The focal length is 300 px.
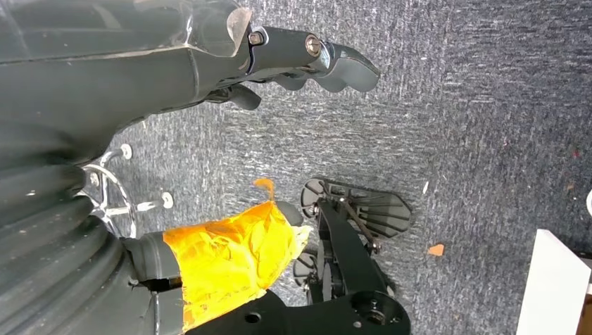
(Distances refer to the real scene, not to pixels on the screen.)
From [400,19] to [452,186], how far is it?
340 millimetres

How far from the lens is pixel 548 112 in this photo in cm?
51.5

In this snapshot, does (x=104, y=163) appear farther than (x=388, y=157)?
Yes

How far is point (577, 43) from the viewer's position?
0.488 m

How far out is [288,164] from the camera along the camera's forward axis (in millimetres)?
731

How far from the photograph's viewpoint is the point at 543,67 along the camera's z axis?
0.509 meters

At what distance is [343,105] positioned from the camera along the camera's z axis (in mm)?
654

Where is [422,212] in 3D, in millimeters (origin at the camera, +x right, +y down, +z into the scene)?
(262, 94, 624)

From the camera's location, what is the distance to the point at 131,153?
948 millimetres

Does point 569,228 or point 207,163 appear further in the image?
point 207,163

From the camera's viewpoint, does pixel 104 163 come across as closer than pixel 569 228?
No

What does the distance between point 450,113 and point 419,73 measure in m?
0.098

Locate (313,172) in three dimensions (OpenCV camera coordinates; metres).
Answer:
(0.041, 0.011, 0.708)

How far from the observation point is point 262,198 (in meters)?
0.778

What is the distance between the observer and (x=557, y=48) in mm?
498

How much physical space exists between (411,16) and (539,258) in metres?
0.500

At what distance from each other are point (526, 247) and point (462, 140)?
0.762 feet

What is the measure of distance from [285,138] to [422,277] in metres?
0.434

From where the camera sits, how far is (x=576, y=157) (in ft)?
1.673

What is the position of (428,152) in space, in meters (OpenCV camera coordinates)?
(0.263, -0.030, 0.600)

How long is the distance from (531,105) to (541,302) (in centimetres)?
33.6
